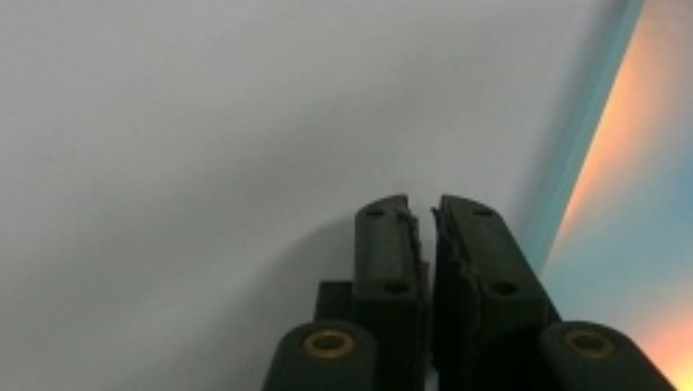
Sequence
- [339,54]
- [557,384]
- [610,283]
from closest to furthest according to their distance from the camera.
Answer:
[557,384]
[610,283]
[339,54]

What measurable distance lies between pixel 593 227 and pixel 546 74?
1.34 inches

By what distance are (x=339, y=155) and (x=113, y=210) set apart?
0.150ft

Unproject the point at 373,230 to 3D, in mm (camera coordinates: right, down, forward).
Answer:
(4, 5, 90)

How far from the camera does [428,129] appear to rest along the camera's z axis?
0.122 m

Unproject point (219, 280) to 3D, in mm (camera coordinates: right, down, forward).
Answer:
(-24, 16, 113)

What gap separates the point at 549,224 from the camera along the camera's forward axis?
0.113m

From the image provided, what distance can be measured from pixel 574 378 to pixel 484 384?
14 mm

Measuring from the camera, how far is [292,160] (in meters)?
0.122

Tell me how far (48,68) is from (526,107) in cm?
10.2

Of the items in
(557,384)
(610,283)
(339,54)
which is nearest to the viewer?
(557,384)

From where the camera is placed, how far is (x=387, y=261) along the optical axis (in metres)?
0.083

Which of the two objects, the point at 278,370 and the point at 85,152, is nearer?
the point at 278,370

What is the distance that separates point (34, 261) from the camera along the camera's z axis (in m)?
0.118

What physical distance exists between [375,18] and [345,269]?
0.056m

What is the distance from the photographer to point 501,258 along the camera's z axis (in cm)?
8.1

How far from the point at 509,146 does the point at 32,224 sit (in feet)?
0.312

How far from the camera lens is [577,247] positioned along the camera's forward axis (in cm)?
11.0

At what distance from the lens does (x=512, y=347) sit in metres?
0.074

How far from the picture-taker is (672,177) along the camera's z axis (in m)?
0.114

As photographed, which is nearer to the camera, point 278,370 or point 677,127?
point 278,370

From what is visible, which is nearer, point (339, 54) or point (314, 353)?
point (314, 353)

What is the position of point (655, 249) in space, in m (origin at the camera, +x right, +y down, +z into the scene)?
(0.057, 0.010, 0.109)
